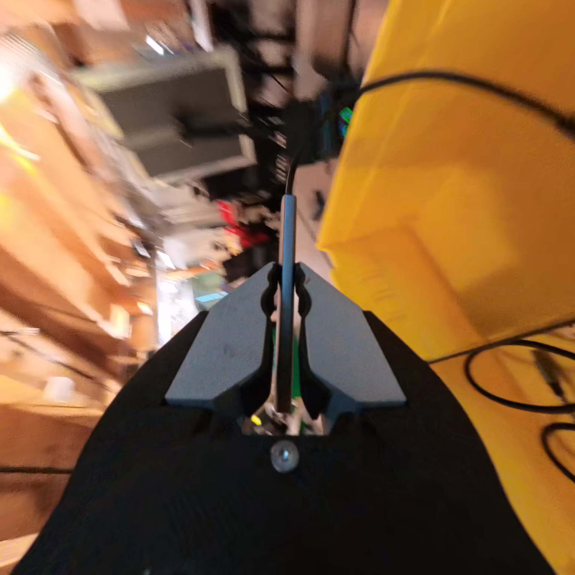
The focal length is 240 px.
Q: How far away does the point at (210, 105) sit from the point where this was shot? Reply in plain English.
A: That's 53.8 centimetres.
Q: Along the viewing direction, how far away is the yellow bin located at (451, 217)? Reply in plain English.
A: It's 21.3 centimetres away.
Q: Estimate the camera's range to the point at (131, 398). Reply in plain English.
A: 6.5 centimetres from the camera.
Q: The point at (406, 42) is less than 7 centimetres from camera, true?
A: Nope
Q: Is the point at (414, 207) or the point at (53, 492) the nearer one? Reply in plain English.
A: The closer one is the point at (414, 207).
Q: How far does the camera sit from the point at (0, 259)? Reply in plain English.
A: Roughly 256.4 centimetres from the viewpoint.
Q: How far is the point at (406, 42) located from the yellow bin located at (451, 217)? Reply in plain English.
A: Close to 14.3 centimetres.
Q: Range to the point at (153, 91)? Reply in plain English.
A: Looks like 48.6 centimetres.
